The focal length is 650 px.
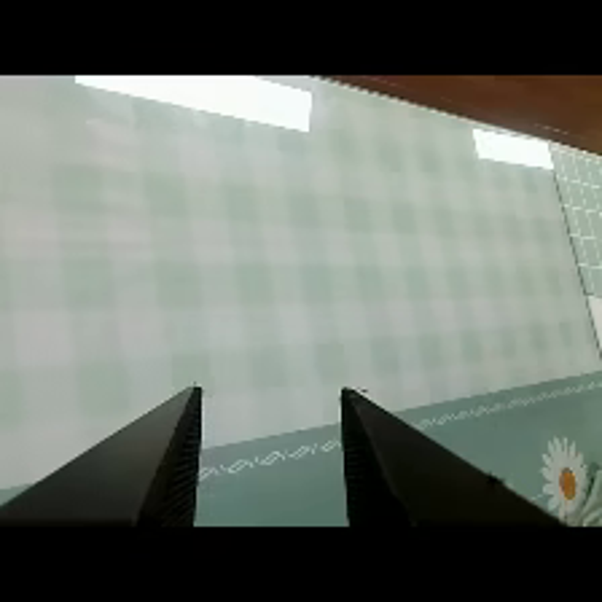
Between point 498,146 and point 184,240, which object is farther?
point 498,146

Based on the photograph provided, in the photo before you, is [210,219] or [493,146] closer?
[210,219]

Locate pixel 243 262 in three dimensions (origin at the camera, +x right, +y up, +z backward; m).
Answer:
(-0.033, 0.045, -0.582)

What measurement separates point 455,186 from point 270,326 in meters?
0.38

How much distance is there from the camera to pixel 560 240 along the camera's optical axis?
3.187ft

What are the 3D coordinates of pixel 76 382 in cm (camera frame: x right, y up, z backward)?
(-14.5, -5.1, -46.0)

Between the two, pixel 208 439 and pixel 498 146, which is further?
pixel 498 146

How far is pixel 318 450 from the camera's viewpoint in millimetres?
583

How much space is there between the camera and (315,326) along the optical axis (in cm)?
61.8

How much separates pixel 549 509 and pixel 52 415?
0.61 metres

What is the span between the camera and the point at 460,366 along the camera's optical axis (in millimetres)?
743

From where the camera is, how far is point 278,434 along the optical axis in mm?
560

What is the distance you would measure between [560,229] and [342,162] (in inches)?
17.90

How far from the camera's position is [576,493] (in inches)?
32.58

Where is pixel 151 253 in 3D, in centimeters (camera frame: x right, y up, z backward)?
(-10.4, 4.7, -52.4)

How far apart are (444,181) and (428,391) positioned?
0.920 ft

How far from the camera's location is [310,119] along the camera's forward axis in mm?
685

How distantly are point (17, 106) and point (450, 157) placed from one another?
1.800ft

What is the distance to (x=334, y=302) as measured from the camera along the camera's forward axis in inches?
25.26

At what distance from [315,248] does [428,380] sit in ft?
0.64

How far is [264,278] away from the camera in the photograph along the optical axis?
0.59 meters
